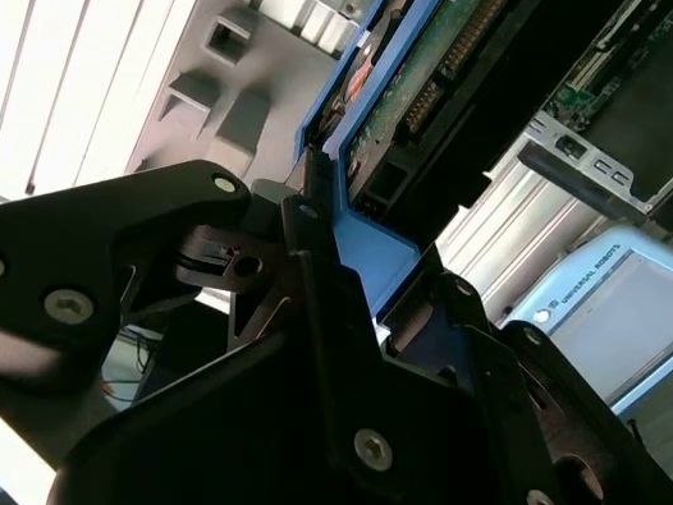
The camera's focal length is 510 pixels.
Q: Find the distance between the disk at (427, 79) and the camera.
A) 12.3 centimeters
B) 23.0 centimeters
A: A
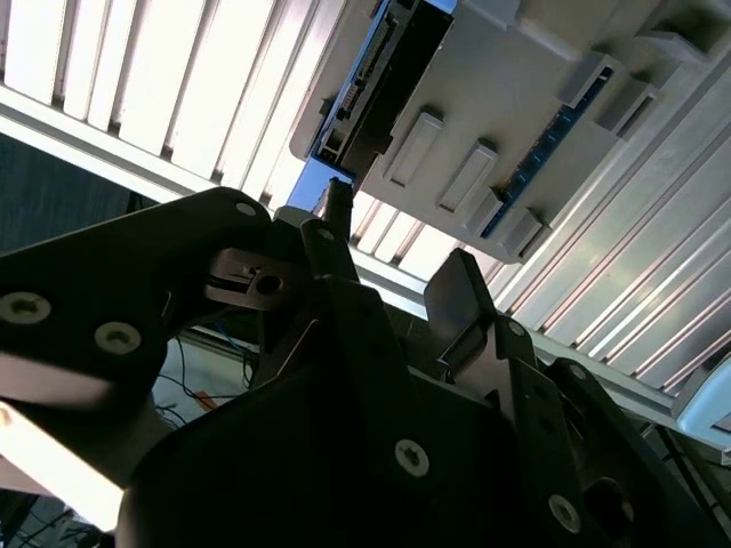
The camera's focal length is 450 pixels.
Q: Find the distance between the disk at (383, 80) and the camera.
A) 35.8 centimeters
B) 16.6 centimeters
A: B
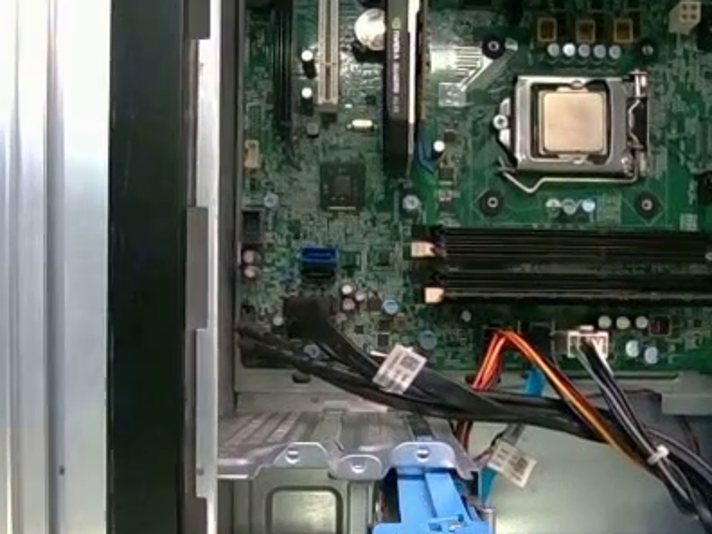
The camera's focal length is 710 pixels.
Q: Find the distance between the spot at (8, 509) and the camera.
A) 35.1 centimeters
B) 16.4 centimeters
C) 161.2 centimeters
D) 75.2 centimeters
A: A
